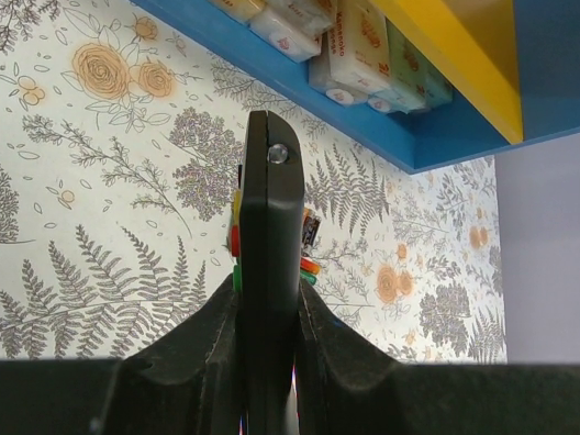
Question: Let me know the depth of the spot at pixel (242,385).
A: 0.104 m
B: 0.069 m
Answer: A

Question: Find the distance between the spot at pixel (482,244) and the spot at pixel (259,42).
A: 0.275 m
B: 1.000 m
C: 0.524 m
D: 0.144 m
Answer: C

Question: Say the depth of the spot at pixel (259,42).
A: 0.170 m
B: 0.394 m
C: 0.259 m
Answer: B

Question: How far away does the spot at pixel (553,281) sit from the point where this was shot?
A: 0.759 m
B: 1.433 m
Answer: A

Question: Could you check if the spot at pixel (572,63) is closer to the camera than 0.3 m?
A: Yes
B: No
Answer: B

